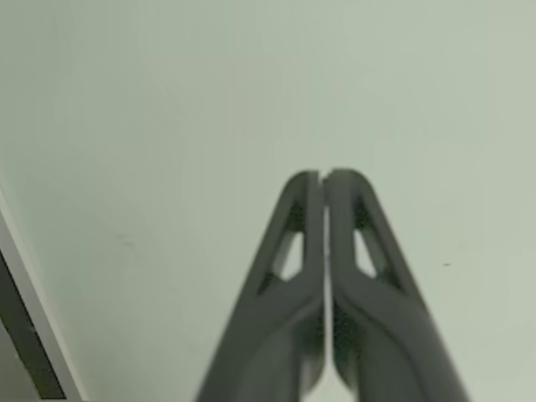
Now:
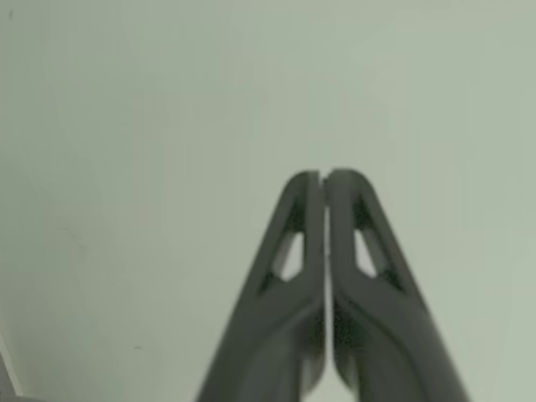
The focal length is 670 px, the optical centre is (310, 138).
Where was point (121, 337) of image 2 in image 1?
[178, 338]
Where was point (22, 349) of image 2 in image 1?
[85, 355]
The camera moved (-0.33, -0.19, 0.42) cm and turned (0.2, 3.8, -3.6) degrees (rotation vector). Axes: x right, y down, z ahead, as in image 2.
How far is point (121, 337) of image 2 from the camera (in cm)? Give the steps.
In image 1: (178, 338)
Lens distortion: small
Without the rotation = (178, 338) rotated by (-0.2, -3.8, 3.6) degrees = (118, 334)
Shift in x = 118 - 121 = -3 px, too small to triangulate
Depth: about 88.8 cm
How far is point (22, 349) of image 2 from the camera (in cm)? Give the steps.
In image 1: (85, 355)
Lens distortion: small
Without the rotation = (85, 355) rotated by (-0.2, -3.8, 3.6) degrees = (20, 347)
Shift in x = 20 - 22 = -2 px, too small to triangulate
Depth: about 90.9 cm
